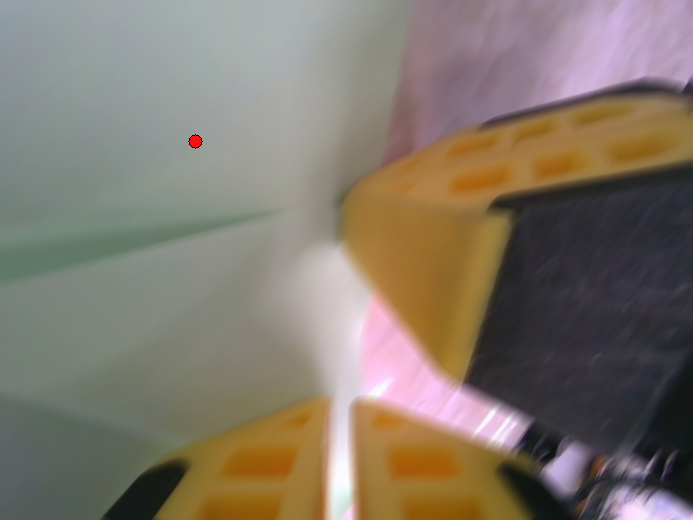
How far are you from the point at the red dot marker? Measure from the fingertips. Approximately 6 centimetres.
